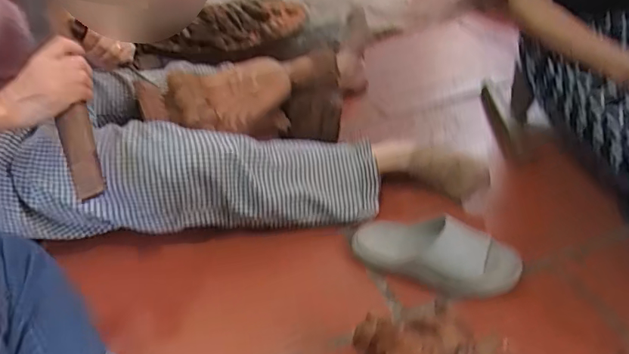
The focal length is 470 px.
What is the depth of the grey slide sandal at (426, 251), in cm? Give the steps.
Endpoints: (358, 227), (517, 283)
True size ≈ 26.1 cm
Size in pixels = √((517 − 358)² + (283 − 227)²) = 169 px
Depth = focal length × true size ÷ size in pixels = 470 × 26.1 ÷ 169 = 72.6 cm
